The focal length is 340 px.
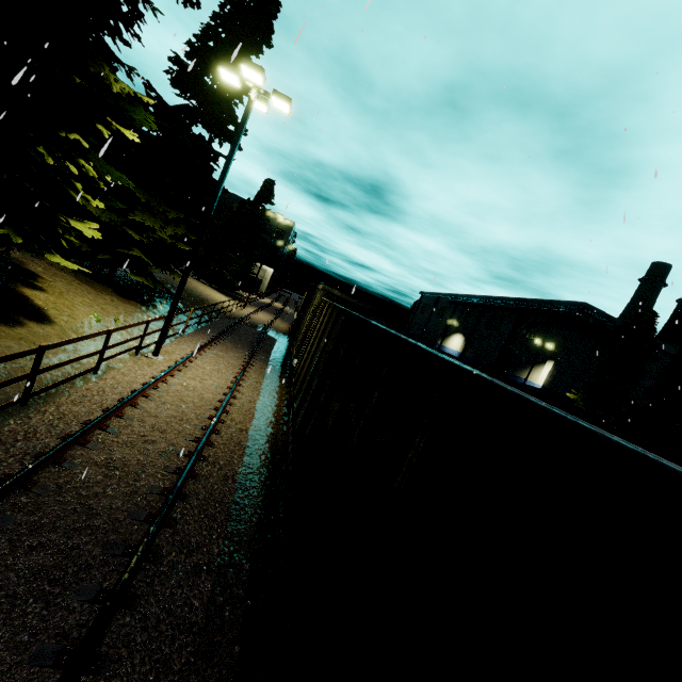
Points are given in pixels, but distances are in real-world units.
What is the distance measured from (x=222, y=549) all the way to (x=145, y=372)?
23.0ft

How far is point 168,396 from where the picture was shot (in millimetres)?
9758

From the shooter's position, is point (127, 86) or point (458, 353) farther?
point (458, 353)

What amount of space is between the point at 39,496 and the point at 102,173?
959cm

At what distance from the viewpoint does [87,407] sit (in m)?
7.68

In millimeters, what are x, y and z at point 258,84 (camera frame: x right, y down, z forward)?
(-2632, -8167, 10867)

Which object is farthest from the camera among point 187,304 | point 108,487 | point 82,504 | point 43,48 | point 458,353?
point 458,353

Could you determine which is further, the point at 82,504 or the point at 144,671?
the point at 82,504

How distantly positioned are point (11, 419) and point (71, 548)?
360cm

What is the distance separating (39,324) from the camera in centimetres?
957

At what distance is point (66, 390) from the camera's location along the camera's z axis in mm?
8164

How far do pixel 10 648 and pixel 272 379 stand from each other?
40.4 feet

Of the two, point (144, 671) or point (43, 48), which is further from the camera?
point (43, 48)

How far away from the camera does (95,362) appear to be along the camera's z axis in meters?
9.95

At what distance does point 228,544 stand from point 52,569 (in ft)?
7.76

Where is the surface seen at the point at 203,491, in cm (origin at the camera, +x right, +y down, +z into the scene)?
(-267, 292, 661)

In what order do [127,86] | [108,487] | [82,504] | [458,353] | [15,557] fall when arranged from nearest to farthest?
[15,557] → [82,504] → [108,487] → [127,86] → [458,353]

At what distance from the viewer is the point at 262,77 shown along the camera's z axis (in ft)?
34.1

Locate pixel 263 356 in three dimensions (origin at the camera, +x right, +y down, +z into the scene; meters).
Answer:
(-4.35, 0.87, 19.20)

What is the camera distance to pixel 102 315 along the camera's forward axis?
1302 centimetres

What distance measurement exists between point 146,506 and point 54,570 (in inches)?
60.2

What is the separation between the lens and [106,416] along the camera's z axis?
7.38 meters

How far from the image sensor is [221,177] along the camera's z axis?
11609 mm
